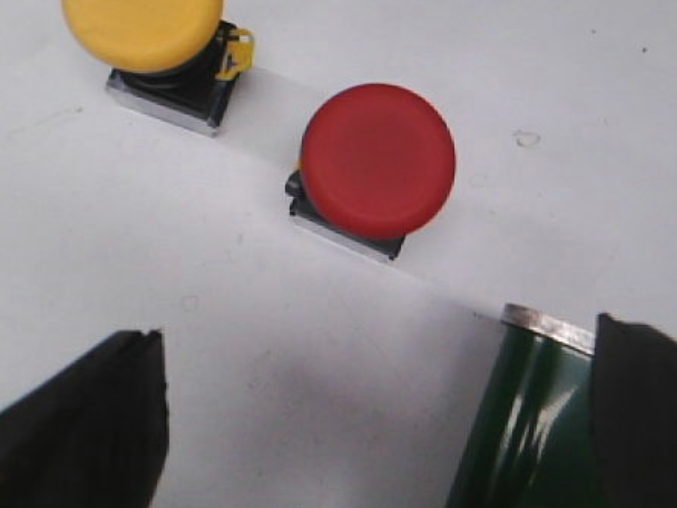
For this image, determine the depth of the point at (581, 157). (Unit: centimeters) 25.9 centimeters.
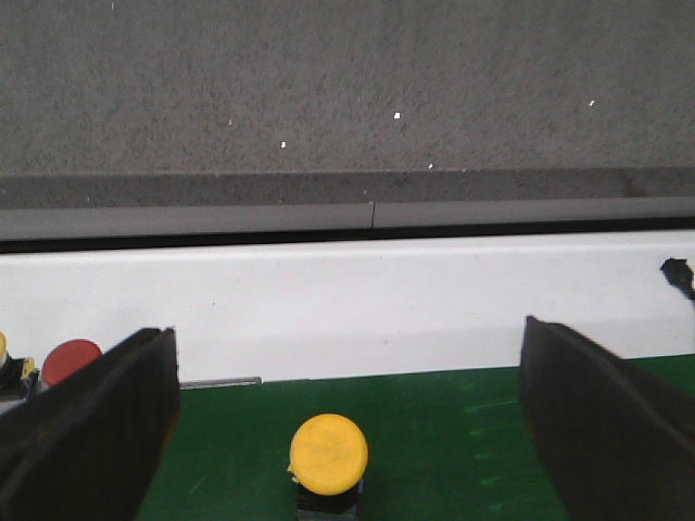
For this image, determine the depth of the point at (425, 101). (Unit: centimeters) 54.8 centimeters.
